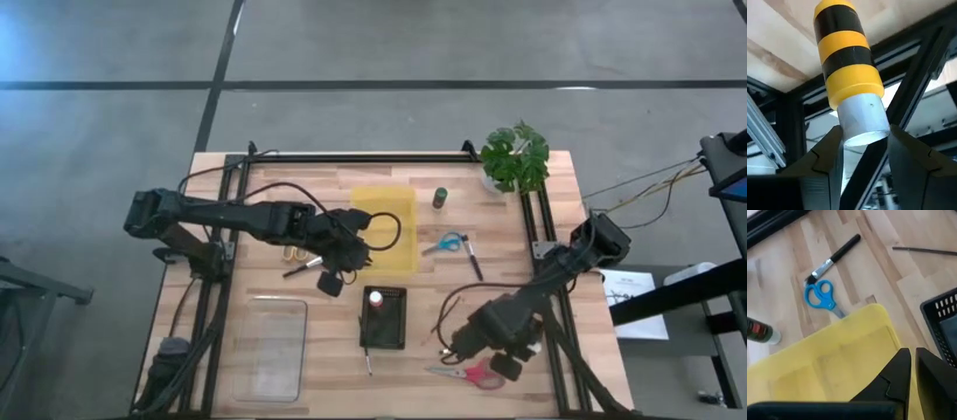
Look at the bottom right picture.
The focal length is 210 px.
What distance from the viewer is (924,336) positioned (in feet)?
0.986

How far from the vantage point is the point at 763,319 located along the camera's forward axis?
457 millimetres

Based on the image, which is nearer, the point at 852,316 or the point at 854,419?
the point at 854,419

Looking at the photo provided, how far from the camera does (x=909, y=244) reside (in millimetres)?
367

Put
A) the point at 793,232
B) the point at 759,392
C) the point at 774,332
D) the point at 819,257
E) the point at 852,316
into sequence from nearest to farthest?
the point at 852,316 < the point at 759,392 < the point at 774,332 < the point at 819,257 < the point at 793,232

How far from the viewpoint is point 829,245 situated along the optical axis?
0.451 m

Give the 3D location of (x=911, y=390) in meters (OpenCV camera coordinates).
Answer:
(0.082, 0.106, 0.283)

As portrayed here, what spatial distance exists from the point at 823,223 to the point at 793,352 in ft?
0.975

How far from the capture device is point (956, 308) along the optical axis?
0.914 feet

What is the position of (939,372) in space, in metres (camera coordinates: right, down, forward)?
(0.031, 0.021, 0.072)

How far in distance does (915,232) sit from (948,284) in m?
0.123

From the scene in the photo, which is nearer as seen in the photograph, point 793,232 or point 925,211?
point 925,211

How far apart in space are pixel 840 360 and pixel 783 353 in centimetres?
8.4

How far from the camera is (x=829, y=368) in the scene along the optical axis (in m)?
0.354

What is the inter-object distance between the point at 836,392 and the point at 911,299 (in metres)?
0.186

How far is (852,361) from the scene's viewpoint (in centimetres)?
33.9

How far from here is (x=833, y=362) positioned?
1.161ft

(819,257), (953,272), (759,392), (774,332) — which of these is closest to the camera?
(953,272)

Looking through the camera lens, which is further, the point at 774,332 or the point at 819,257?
the point at 819,257

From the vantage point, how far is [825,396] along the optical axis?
340 millimetres

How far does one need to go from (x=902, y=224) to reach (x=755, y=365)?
0.339 m

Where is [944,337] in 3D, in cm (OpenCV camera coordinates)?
(13.2, 3.2, 28.4)

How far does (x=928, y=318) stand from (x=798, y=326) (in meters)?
0.248
